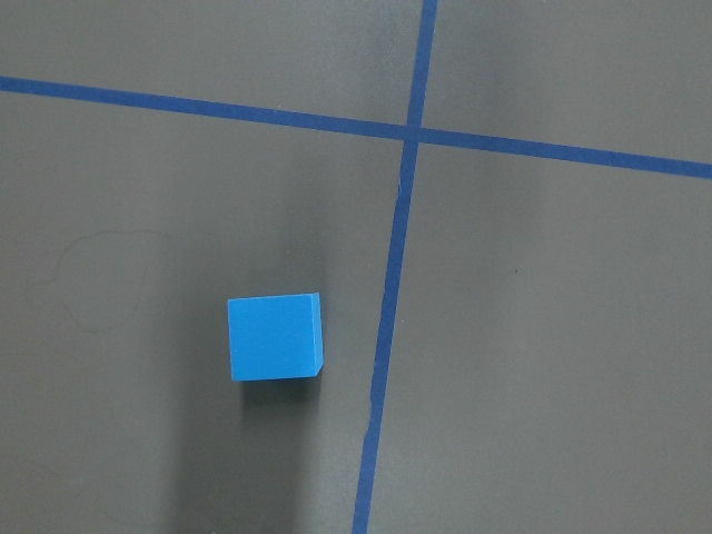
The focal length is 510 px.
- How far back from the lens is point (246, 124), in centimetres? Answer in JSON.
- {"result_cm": 35.5}
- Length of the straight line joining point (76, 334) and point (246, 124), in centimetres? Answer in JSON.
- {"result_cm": 18.7}
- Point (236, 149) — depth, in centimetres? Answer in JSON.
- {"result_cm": 35.5}
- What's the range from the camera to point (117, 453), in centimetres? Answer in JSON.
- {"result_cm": 35.1}
